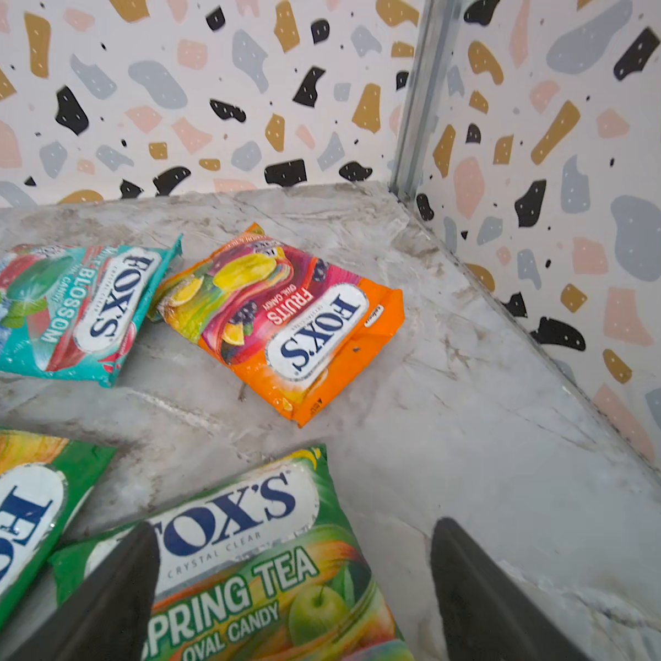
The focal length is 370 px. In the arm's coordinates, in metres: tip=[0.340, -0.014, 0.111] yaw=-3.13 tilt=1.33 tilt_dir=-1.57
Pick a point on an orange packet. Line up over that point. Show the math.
Orange packet: at (278, 320)
Going straight down, the gripper lands at: (286, 621)
Offset right in the picture: about -0.007 m
Offset up in the picture: about 0.156 m
Picture right, in the arm's axes = (cos(yaw), sin(yaw)) = (cos(-3.13), sin(-3.13)) = (-1.000, -0.012)
Picture up, in the arm's axes = (-sin(yaw), cos(yaw)) = (0.012, -1.000)
Move = offset right * picture right + offset up * picture up = -0.007 * (-1.000, -0.012) + 0.156 * (0.012, -1.000) = (0.009, -0.156) m
Goal = tip + move = (0.340, -0.014) + (0.009, -0.156) = (0.349, -0.170) m
Length of the move = sqrt(0.009^2 + (-0.156)^2) = 0.156 m
Lined up already (within 0.02 m)? 0.156 >= 0.02, so no
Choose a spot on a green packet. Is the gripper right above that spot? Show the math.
Green packet: at (234, 577)
Going straight down, the gripper lands at: (286, 621)
Offset right in the picture: about -0.021 m
Offset up in the picture: about 0.013 m
Picture right, in the arm's axes = (cos(yaw), sin(yaw)) = (cos(-3.13), sin(-3.13)) = (-1.000, -0.012)
Picture up, in the arm's axes = (-sin(yaw), cos(yaw)) = (0.012, -1.000)
Move = offset right * picture right + offset up * picture up = -0.021 * (-1.000, -0.012) + 0.013 * (0.012, -1.000) = (0.021, -0.013) m
Goal = tip + move = (0.340, -0.014) + (0.021, -0.013) = (0.361, -0.027) m
Length of the move = sqrt(0.021^2 + (-0.013)^2) = 0.025 m
Lined up (within 0.02 m)? 0.025 >= 0.02, so no
